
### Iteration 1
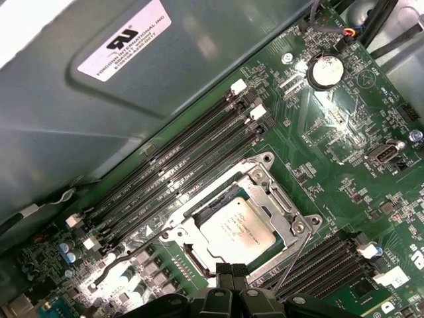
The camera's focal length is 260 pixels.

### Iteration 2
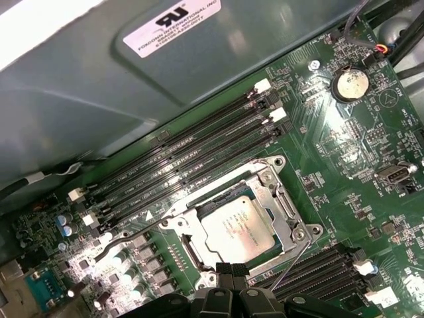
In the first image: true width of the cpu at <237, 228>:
0.042 m
